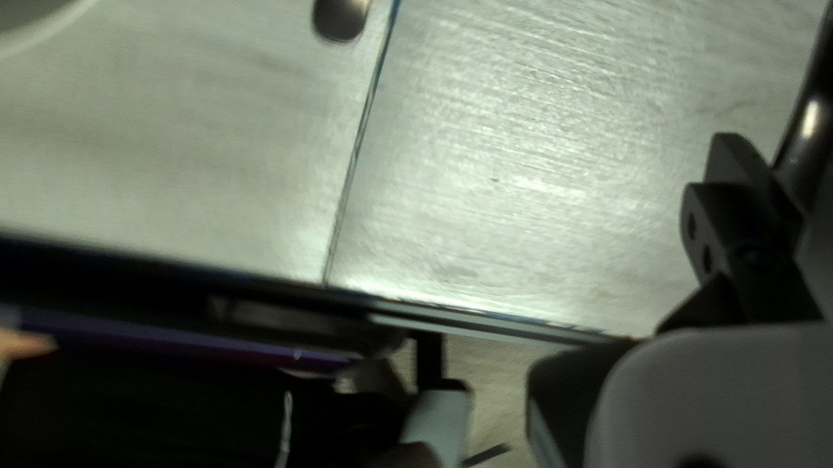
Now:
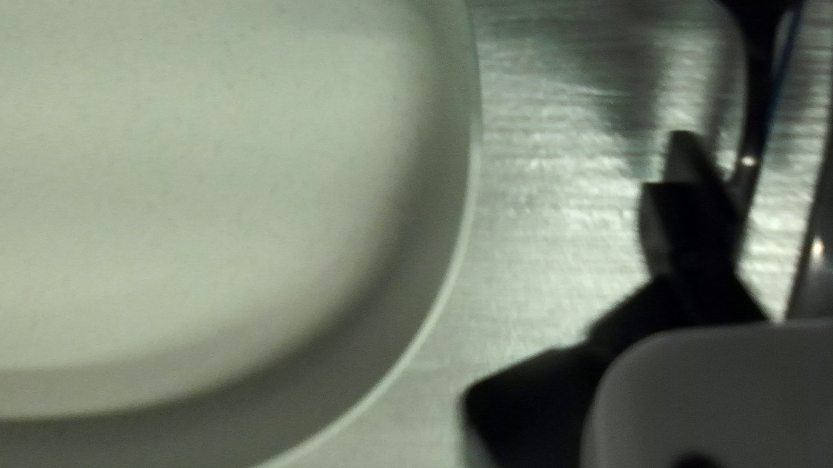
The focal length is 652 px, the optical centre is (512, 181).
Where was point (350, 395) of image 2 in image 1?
[60, 4]
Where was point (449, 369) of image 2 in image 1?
[158, 26]
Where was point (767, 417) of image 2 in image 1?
on the gripper
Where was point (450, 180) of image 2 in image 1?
out of view
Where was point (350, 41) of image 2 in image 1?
out of view
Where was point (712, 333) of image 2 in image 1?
on the gripper
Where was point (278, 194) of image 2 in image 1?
out of view
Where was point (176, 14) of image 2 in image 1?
out of view
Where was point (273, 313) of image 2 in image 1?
out of view
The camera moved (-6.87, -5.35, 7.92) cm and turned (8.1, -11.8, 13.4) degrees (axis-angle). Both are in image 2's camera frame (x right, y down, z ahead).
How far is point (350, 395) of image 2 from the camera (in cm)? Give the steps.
Match in image 1: (60, 4)
Lens distortion: small
With the camera's turn undone = (60, 4) rotated by (-8.1, 11.8, -13.4) degrees = (227, 194)
Disparity in y = 194 - 395 = -201 px
Pixels from centre = 194 - 181 = 13 px
Depth = (focal length * move down - pixels from centre * move ahead) / disparity = (652 * (-5.35) - 13 * 7.92) / (-201) = (-3488.2 - 102.96) / (-201) = -3591.16 / (-201) = 17.9 cm
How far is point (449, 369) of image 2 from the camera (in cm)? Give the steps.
Match in image 1: (158, 26)
Lens distortion: small
With the camera's turn undone = (158, 26) rotated by (-8.1, 11.8, -13.4) degrees = (306, 192)
Disparity in y = 192 - 369 = -177 px
Pixels from centre = 192 - 181 = 11 px
Depth = (focal length * move down - pixels from centre * move ahead) / disparity = (652 * (-5.35) - 11 * 7.92) / (-177) = (-3488.2 - 87.12) / (-177) = -3575.32 / (-177) = 20.2 cm
